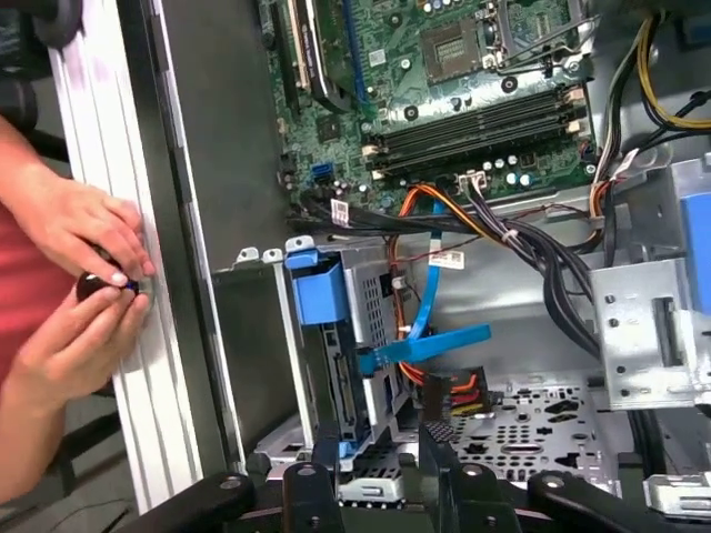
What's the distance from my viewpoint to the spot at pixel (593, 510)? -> 3.8in
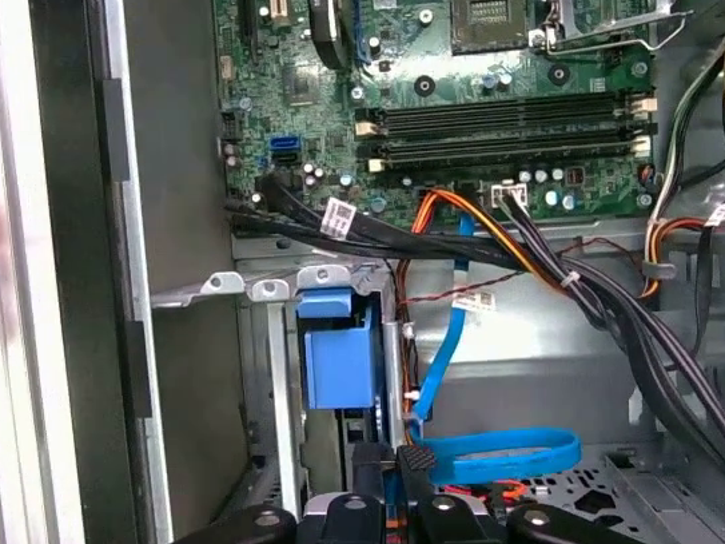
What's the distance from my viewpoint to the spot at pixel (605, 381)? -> 12.8in
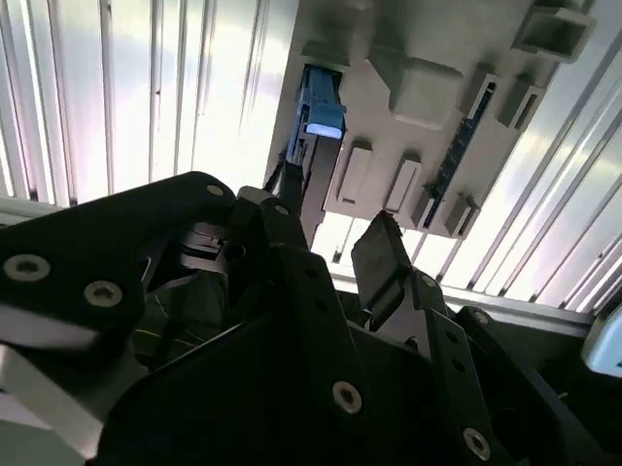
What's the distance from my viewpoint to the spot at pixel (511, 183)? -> 14.6in
